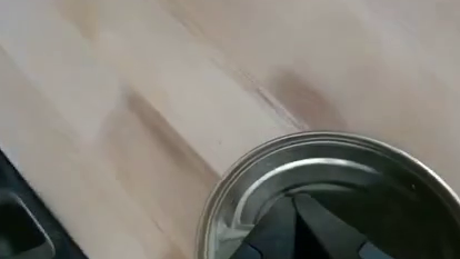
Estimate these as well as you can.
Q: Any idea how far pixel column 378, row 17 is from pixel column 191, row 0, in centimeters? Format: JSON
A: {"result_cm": 6.9}
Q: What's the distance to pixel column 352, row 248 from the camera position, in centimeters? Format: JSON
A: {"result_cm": 6.9}
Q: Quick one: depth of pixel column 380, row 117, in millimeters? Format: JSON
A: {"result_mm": 117}
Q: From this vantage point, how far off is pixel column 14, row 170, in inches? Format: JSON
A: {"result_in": 7.3}
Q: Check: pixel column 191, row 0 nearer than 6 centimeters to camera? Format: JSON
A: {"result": false}
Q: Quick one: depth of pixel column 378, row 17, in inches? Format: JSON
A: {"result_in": 4.6}
